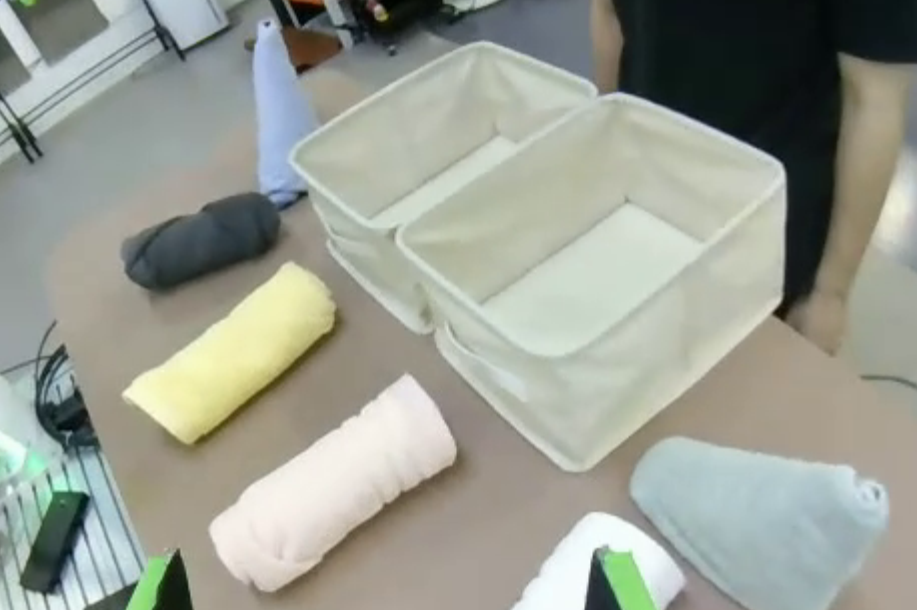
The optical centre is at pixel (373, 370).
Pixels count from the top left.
Q: Assuming the axes x right, y down, z forward, what is the location of the grey-blue cone in cm relative to the camera?
A: (22.5, 8.8, 37.1)
